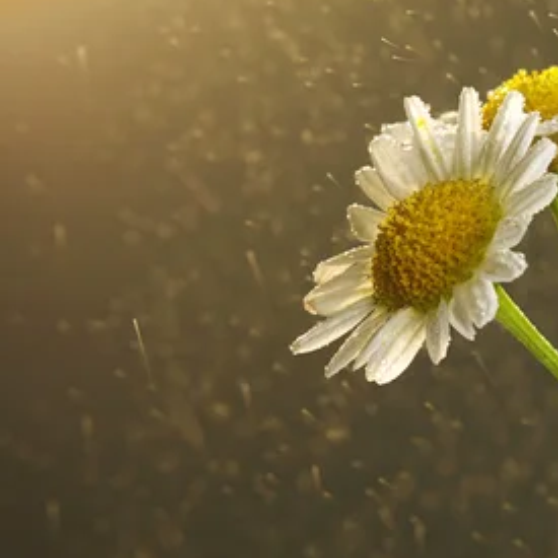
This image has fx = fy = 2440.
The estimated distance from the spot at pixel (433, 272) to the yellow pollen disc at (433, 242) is 2 mm.
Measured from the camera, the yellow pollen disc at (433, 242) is 155 mm away.
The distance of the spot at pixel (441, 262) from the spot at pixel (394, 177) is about 7 mm.
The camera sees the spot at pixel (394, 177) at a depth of 158 mm.
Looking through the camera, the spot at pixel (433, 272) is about 155 mm away.
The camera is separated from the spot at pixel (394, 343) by 151 mm.
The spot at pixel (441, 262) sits 155 mm from the camera.
